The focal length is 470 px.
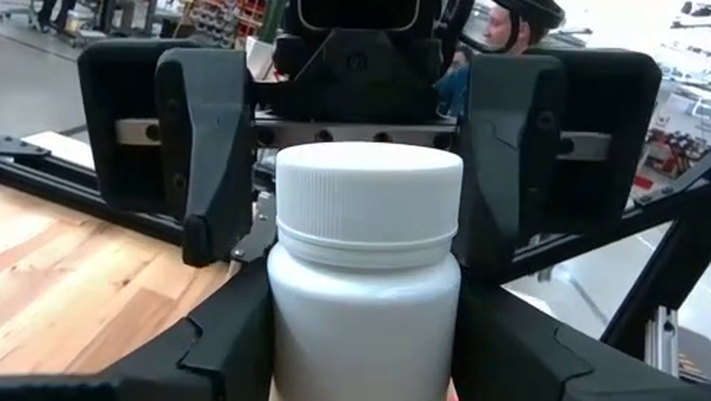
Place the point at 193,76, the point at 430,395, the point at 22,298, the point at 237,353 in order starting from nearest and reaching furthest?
1. the point at 237,353
2. the point at 430,395
3. the point at 193,76
4. the point at 22,298

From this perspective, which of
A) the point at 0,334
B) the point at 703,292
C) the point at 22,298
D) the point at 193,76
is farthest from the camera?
the point at 703,292

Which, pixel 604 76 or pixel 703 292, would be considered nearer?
pixel 604 76

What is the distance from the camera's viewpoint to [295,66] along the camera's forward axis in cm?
17.4

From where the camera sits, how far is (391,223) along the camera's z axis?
0.078 m

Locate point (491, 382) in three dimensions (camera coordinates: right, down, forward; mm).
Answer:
(23, 31, 81)

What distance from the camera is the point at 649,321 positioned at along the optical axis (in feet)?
1.610

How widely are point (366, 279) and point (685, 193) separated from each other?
0.477 meters

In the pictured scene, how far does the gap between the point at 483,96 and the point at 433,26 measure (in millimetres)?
52

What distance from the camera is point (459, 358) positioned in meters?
0.093

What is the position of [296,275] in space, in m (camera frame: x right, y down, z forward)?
(-0.011, 0.013, 0.083)

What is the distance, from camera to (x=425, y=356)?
84 millimetres

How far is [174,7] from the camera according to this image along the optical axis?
4634 mm

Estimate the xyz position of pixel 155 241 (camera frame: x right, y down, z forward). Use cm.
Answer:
(-21.2, 4.4, 48.5)

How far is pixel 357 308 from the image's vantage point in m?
0.079

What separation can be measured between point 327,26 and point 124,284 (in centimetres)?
33.4

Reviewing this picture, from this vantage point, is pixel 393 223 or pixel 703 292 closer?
pixel 393 223

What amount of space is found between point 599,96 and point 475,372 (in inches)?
4.44

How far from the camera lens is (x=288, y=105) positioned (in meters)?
0.167

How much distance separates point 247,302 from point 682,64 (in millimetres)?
5275

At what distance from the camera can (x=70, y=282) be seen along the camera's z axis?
0.381m

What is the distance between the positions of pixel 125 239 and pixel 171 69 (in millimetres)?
385
